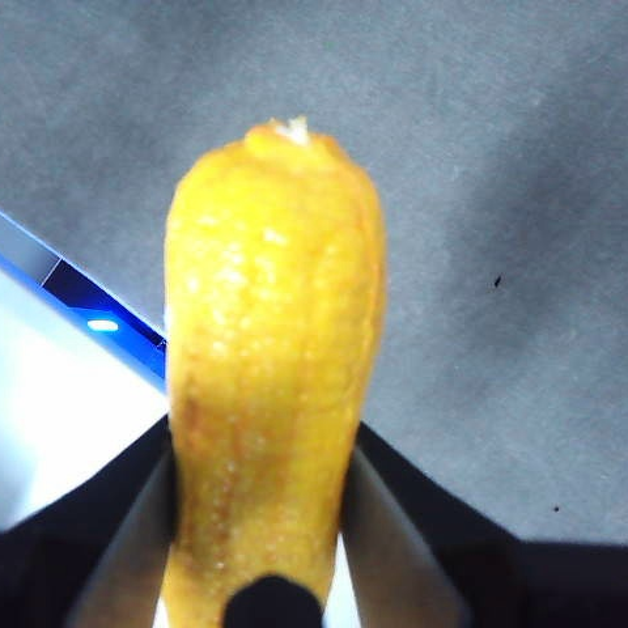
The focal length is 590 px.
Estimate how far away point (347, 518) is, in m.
0.115
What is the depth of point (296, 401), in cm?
9.6
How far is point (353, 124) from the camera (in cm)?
32.0
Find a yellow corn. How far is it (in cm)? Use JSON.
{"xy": [268, 394], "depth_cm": 9.6}
